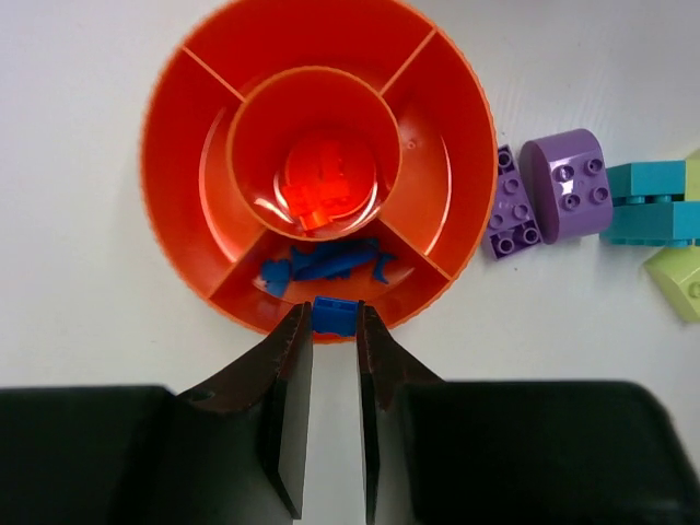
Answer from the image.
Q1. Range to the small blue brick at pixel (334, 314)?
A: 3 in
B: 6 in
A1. B

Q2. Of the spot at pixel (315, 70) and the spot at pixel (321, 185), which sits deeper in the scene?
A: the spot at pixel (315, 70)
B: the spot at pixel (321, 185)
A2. B

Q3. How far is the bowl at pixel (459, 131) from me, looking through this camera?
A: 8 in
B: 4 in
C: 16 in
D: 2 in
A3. A

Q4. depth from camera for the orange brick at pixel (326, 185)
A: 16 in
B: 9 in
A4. B

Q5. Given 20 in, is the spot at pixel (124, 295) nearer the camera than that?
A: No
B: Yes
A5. B

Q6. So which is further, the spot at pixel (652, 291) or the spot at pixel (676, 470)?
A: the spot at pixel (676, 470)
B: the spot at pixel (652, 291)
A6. B

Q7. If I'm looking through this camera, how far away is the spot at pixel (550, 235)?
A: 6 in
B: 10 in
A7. B

